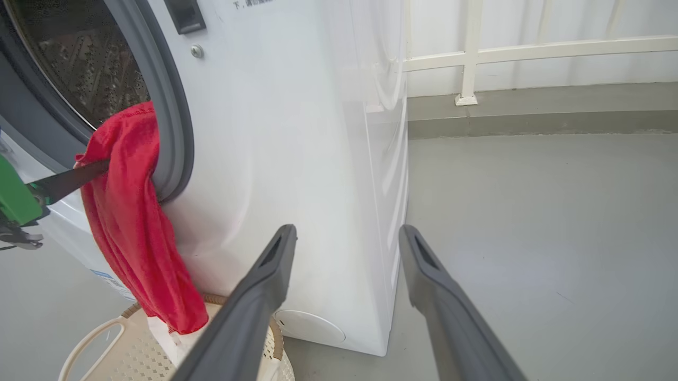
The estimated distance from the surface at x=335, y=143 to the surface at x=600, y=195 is seventy-five centimetres.
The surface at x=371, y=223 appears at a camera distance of twenty-seven centimetres.
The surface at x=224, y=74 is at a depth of twenty centimetres.
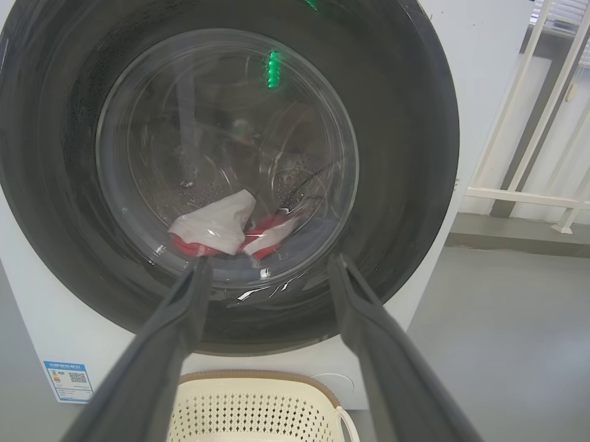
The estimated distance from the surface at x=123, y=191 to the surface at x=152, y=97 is twelve centimetres.
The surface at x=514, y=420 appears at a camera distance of sixty-four centimetres.
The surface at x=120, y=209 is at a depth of thirty-six centimetres.
